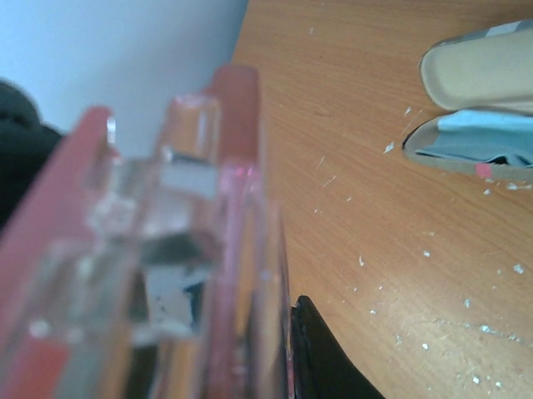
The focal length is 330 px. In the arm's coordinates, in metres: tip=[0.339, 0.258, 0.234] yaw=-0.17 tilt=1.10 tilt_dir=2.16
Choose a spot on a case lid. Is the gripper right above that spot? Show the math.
Case lid: at (481, 68)
Spot straight below the gripper: right of the picture
Gap right in the picture ≈ 0.000 m
Gap up in the picture ≈ 0.158 m
Picture right, in the arm's axes = (cos(yaw), sin(yaw)) = (cos(-0.17), sin(-0.17)) = (0.986, -0.169)
Picture up, in the arm's axes = (-sin(yaw), cos(yaw)) = (0.169, 0.986)
Move = gap right · picture right + gap up · picture up = 0.000 · (0.986, -0.169) + 0.158 · (0.169, 0.986) = (0.027, 0.156) m
Goal = tip + move = (0.339, 0.258) + (0.027, 0.156) = (0.366, 0.414) m
Distance to move = √(0.027² + 0.156²) = 0.158 m
Lined up (within 0.02 m)? 0.158 ≥ 0.02, so no
